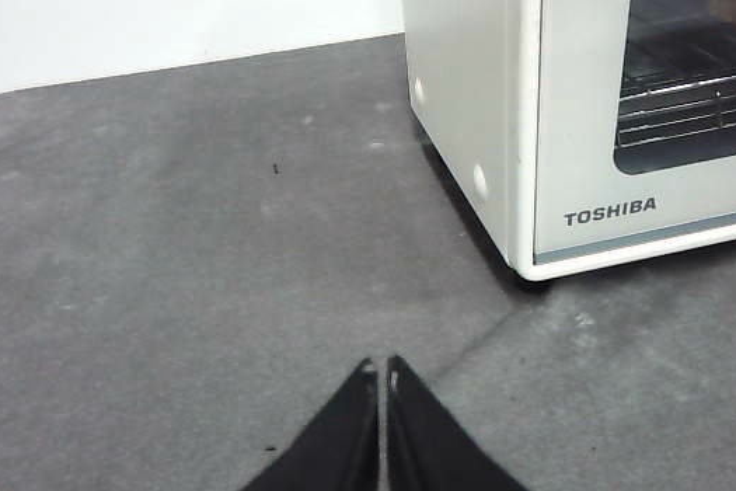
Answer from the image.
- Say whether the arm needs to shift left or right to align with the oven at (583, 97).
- right
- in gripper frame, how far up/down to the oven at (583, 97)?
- up 3.2 centimeters
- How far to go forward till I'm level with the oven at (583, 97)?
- ~12.7 centimeters
